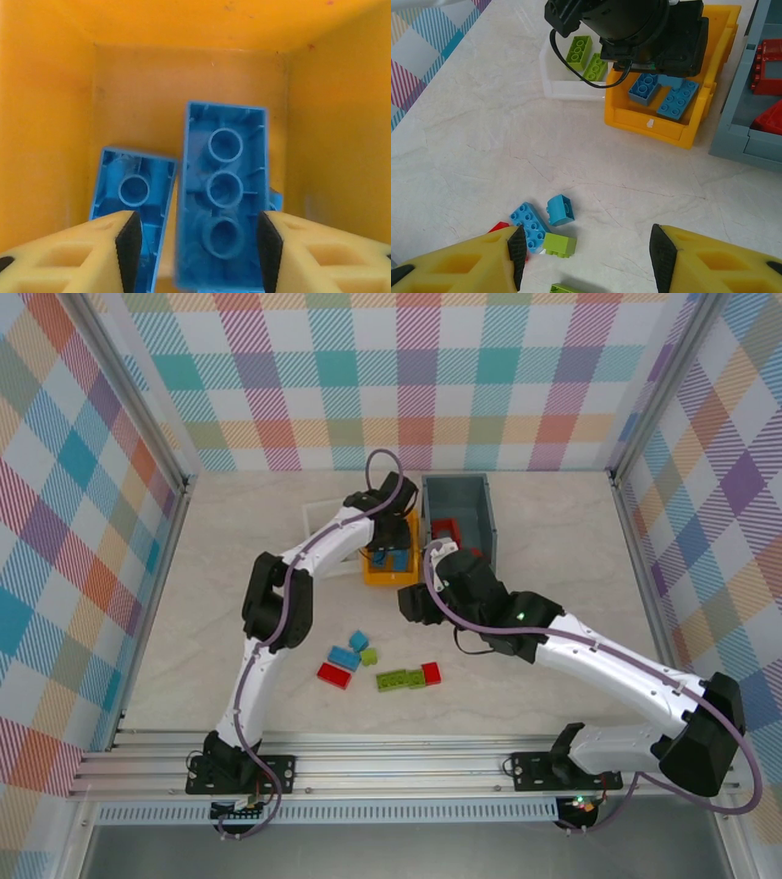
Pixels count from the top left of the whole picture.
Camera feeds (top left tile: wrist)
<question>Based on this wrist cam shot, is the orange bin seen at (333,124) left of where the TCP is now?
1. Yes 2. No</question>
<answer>2</answer>
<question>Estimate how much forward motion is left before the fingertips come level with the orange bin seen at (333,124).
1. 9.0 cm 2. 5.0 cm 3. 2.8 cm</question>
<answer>3</answer>
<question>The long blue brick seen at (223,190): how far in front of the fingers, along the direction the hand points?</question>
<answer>1.7 cm</answer>
